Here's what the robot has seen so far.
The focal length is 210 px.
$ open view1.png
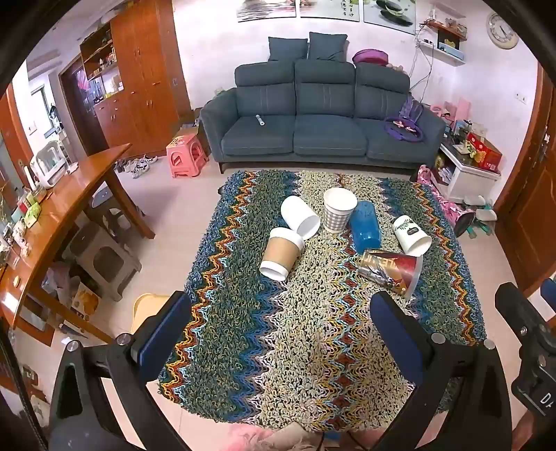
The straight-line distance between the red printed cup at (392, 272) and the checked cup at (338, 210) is 0.161 m.
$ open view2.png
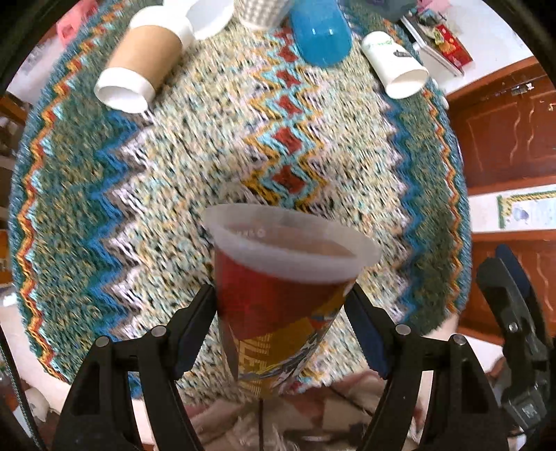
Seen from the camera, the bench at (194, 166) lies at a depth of 0.160 m.
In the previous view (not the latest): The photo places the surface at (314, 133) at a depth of 1.503 m.
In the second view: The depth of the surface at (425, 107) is 0.258 m.
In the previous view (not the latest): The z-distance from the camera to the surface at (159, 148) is 2.158 m.
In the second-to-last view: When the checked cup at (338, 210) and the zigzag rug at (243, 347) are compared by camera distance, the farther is the checked cup.
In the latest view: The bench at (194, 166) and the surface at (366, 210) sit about 0.168 m from each other.
